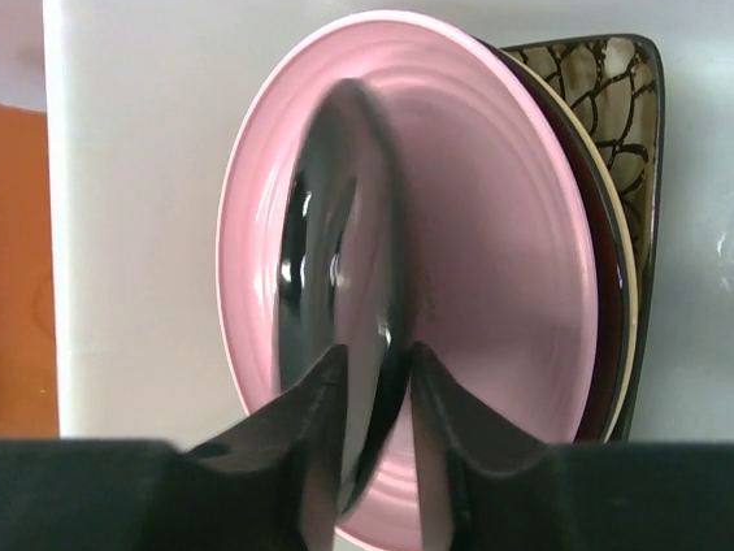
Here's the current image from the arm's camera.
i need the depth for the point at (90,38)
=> about 24.2 cm
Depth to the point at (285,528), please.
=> about 6.8 cm
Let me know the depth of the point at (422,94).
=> about 18.0 cm
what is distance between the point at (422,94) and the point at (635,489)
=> about 16.8 cm
